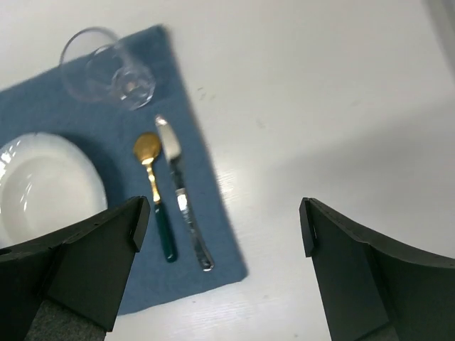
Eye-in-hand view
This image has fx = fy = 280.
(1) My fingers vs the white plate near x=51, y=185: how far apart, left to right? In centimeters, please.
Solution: About 26.7 centimetres to the left.
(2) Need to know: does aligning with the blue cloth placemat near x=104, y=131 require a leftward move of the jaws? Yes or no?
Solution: yes
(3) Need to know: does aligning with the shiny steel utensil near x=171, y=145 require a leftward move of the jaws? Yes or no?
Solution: yes
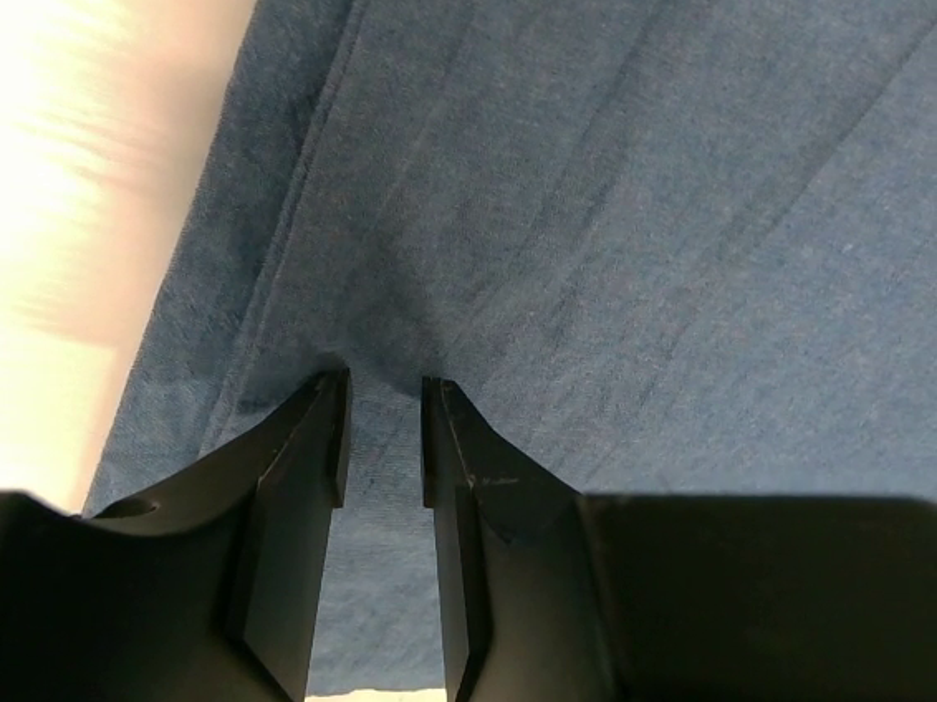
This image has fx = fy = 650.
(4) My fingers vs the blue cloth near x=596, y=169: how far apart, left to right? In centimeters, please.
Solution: About 4.3 centimetres to the right.
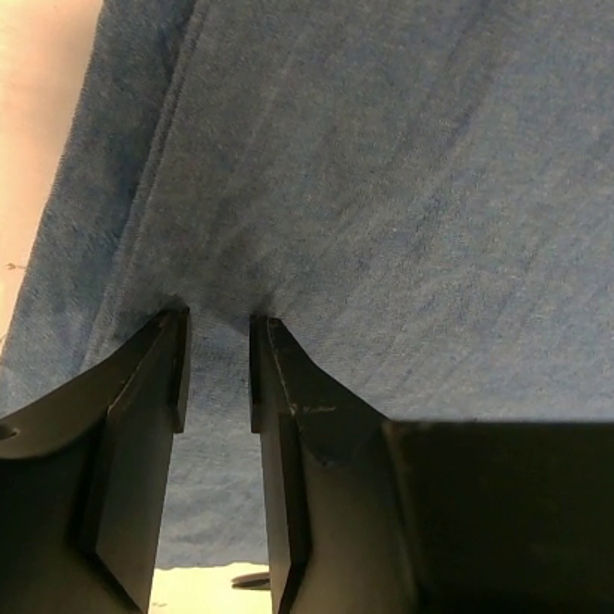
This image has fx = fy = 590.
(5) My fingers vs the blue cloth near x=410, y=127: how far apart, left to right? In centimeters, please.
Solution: About 4.1 centimetres to the right.
